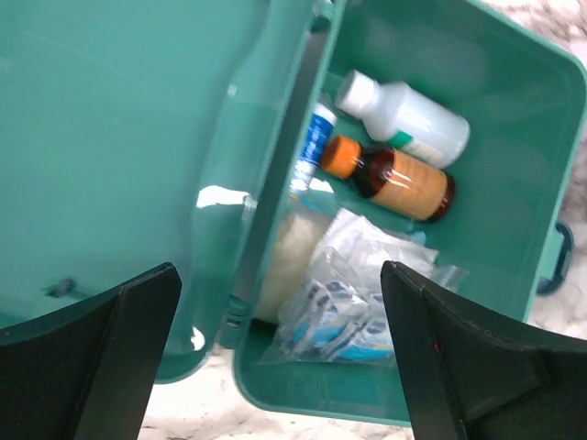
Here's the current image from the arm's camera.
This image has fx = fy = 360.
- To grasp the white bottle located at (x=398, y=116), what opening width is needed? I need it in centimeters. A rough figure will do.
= 4
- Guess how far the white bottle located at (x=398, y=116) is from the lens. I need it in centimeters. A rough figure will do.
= 25
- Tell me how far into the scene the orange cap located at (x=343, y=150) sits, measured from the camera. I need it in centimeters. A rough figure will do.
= 25
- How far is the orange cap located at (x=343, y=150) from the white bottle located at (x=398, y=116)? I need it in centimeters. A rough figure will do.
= 5
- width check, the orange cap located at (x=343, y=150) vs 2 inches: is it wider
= no
